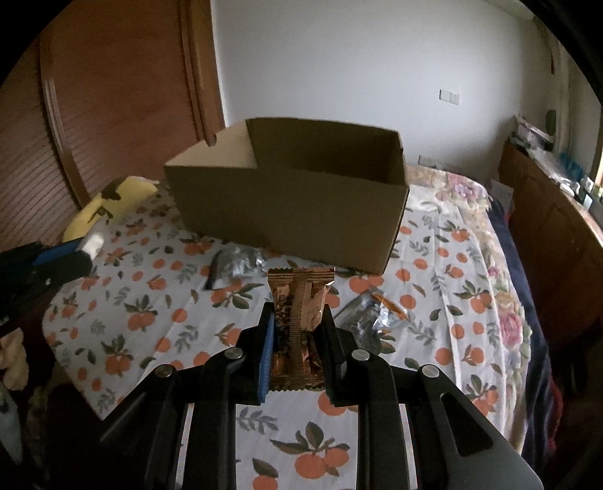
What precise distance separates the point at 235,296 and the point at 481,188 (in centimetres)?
126.9

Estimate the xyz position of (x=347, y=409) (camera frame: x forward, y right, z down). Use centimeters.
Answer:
(16.7, 4.7, 14.2)

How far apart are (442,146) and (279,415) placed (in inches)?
81.44

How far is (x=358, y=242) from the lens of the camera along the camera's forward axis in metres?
0.25

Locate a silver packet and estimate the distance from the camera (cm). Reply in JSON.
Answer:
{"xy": [237, 264], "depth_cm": 27.7}

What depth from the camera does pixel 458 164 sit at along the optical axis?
152.8 centimetres

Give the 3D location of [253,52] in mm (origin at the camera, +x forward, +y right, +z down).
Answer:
(1427, -357, -1686)

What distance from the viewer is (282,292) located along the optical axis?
11.7cm

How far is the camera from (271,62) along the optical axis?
146.2 cm

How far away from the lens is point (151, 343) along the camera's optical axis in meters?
0.21

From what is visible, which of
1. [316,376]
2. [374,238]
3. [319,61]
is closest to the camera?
[316,376]

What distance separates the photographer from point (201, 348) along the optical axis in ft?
0.70

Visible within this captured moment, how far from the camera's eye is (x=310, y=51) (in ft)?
4.32

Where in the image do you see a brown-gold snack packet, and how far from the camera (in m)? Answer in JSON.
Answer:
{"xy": [298, 309], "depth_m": 0.109}

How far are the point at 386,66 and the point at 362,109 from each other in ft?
1.44

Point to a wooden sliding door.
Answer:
(94, 124)

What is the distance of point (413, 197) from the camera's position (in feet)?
2.90

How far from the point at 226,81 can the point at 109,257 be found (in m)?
2.11

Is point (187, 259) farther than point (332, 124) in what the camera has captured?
No

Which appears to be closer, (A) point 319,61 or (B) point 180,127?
(B) point 180,127
